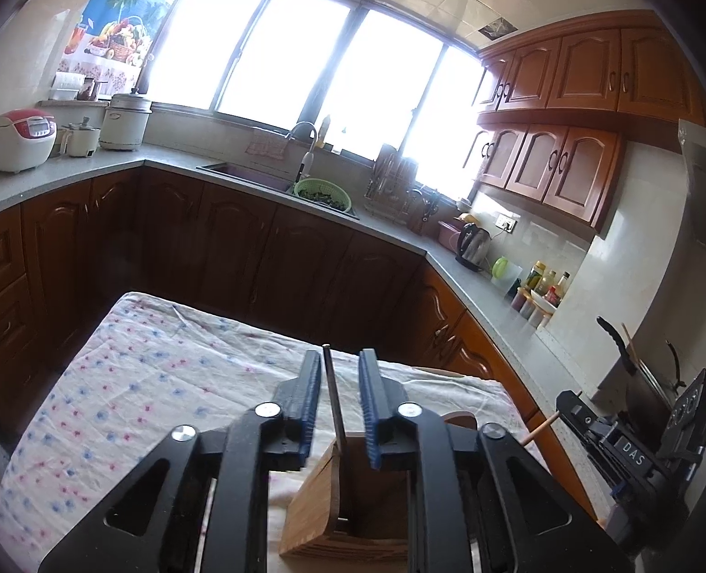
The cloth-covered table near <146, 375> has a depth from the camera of 25.5 cm.
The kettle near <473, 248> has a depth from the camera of 137.5 cm.
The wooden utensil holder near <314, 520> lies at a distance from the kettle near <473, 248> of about 145.0 cm.
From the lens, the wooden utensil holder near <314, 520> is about 12.9 cm away.
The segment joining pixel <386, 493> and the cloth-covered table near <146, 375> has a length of 29.0 cm.
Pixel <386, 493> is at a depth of 17.8 cm.
